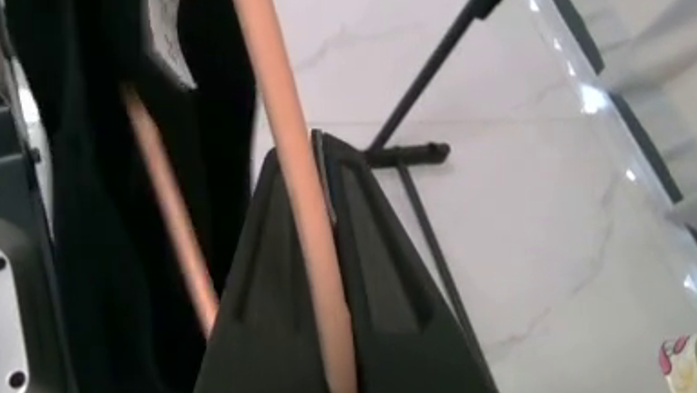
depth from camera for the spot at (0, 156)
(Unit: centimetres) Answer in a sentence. The range from the camera to the spot at (0, 156) is 33.1 centimetres.
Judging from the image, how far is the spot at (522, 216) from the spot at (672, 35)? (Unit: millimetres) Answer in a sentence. distance from the spot at (522, 216) to the spot at (672, 35) is roughly 608 millimetres
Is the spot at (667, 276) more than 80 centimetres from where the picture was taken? Yes
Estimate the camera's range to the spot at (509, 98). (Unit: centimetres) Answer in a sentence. From the viewpoint of this photo, the spot at (509, 98) is 159.2 centimetres away.
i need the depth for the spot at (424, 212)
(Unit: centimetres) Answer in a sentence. The depth of the spot at (424, 212) is 131.5 centimetres.
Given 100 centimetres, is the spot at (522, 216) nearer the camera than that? No
